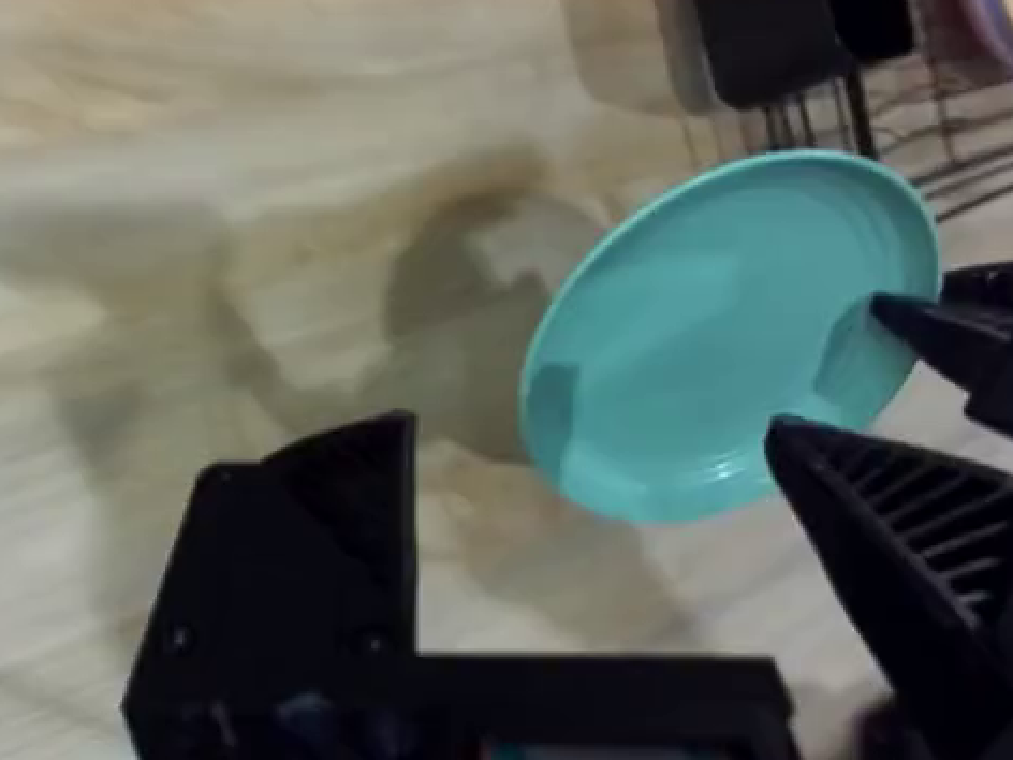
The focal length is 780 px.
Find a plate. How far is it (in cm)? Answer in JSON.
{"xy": [711, 333], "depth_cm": 32.6}
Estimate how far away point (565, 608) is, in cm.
49.3
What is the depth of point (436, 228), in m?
0.449
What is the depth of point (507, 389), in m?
0.472
